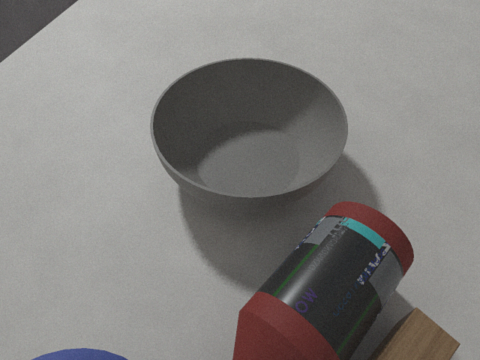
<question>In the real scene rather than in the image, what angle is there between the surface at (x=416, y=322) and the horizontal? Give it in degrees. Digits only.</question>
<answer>0</answer>
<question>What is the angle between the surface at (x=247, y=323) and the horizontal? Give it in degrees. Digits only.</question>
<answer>57</answer>
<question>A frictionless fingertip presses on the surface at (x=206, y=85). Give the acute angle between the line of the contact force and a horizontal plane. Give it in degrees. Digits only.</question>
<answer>17</answer>
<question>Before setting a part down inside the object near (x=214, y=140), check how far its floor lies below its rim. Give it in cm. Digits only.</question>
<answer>5.3</answer>
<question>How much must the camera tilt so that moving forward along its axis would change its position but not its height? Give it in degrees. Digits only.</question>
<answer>53</answer>
